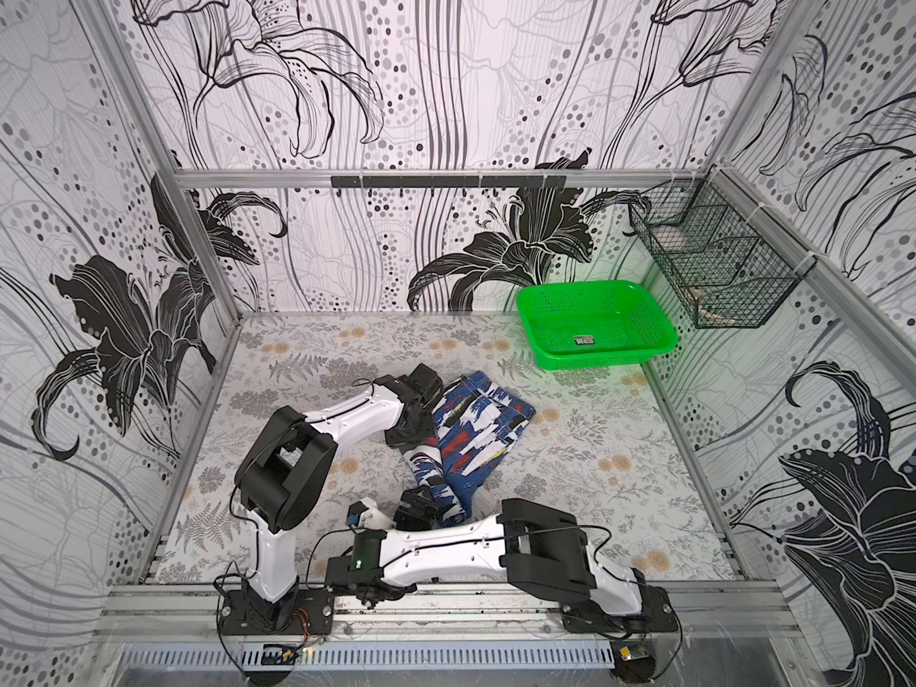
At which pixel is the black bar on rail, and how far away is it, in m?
(351, 181), 0.931 m
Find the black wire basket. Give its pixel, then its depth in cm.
(719, 253), 90.5 cm
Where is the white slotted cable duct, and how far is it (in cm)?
(582, 651), 71.8 cm
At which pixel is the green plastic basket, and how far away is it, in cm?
(569, 325), 120.2 cm
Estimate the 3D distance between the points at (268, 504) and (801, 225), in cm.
97.3
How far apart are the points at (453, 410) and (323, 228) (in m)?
0.560
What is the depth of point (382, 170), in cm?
94.6
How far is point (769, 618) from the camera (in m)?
0.742
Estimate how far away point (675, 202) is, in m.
0.965
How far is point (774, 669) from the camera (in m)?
0.705
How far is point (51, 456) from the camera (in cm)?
65.2
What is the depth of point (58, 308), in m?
0.652
